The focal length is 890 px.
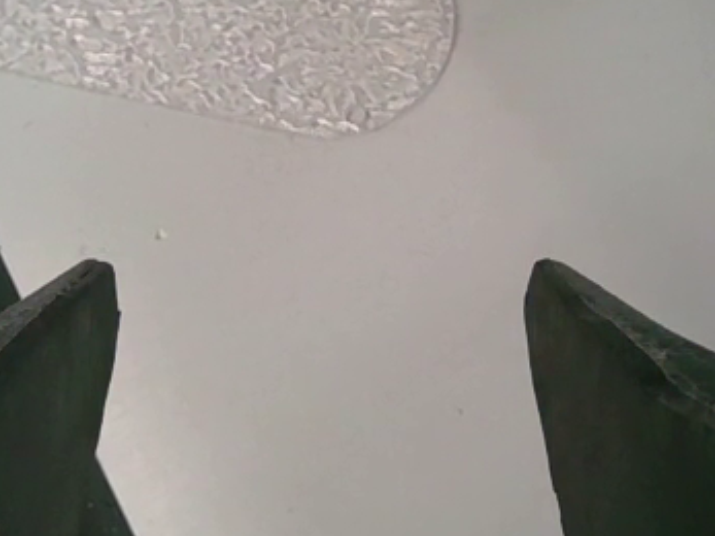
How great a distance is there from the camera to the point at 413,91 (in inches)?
15.75

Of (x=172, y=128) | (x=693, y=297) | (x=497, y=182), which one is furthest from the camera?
(x=172, y=128)

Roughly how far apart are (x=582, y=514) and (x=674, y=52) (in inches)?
12.30

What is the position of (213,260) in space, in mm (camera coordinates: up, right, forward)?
(4, -64, 395)

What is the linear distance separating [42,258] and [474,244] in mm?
198

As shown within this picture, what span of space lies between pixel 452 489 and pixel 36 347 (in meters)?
0.270

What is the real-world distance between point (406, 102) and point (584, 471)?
0.297 meters

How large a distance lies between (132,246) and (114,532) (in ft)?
0.401

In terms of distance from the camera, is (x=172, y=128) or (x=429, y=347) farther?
(x=172, y=128)

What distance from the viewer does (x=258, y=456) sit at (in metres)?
0.370

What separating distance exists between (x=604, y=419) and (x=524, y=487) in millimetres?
250

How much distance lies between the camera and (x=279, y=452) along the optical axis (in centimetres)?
36.9

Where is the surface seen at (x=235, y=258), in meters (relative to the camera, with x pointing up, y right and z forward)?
(0.005, -0.054, 0.393)

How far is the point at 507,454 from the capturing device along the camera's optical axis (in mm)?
354

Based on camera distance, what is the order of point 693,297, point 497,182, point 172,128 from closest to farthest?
point 693,297 → point 497,182 → point 172,128

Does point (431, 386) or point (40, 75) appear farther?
point (40, 75)

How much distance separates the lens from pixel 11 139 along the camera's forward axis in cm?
42.9

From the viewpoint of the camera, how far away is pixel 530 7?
15.84 inches

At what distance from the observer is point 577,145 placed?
382 mm

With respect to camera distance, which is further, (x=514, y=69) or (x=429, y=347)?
(x=514, y=69)

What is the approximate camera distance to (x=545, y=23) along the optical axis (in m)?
0.399

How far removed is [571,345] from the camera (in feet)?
0.409

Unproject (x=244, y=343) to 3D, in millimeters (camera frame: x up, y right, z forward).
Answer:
(-31, -49, 383)
